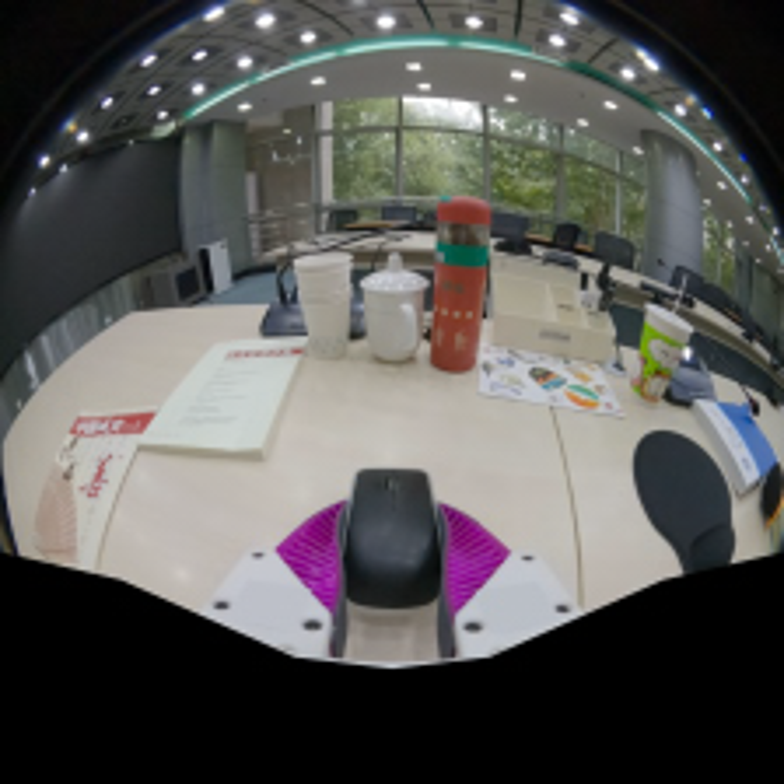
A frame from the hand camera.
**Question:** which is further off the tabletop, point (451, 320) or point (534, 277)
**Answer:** Point (534, 277) is higher.

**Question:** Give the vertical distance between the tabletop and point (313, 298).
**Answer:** Its height is 0.094 m.

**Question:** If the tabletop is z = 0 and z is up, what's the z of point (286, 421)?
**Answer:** It's 0.000 m up.

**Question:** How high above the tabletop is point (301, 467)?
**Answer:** It's 0.000 m up.

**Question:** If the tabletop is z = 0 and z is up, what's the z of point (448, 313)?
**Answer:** It's 0.081 m up.

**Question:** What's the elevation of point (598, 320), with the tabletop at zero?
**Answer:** It's 0.063 m up.

